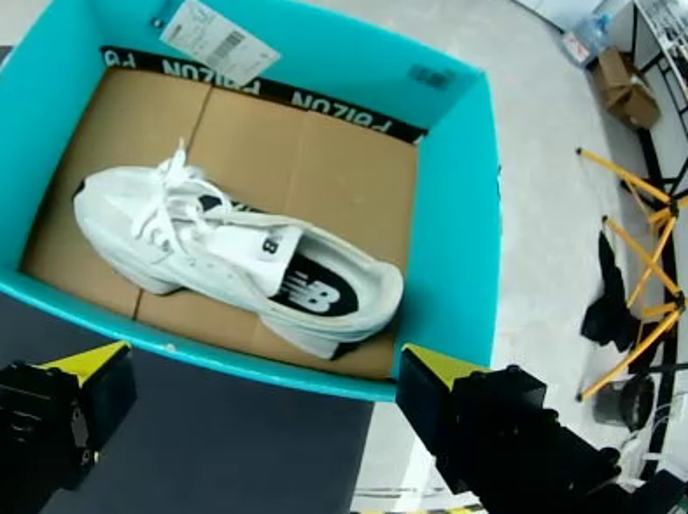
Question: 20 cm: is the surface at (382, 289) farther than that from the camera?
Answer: yes

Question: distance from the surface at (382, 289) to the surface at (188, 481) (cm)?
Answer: 25.6 cm

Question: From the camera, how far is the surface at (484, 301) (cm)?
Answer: 25.2 cm

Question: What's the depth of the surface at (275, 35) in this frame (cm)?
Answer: 29.1 cm

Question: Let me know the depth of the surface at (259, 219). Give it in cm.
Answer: 25.8 cm

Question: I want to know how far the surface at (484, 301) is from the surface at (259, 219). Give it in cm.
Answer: 17.1 cm

